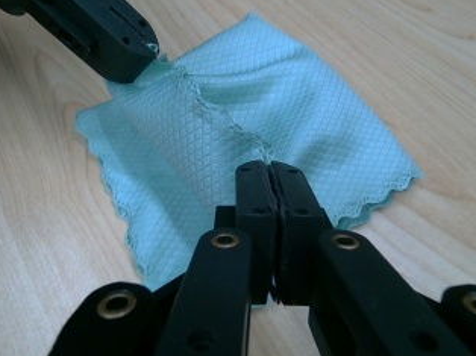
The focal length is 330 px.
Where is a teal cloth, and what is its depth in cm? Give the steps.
Location: (247, 100)
Edges: (114, 202), (356, 97)
Apparent size = √((356 − 114)² + (202 − 97)²) = 264 px
Actual size ≈ 11.7 cm
Depth = focal length × actual size ÷ apparent size = 330 × 11.7 ÷ 264 = 14.6 cm
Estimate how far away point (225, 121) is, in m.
0.11
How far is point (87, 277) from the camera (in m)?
0.13
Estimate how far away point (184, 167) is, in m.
0.11
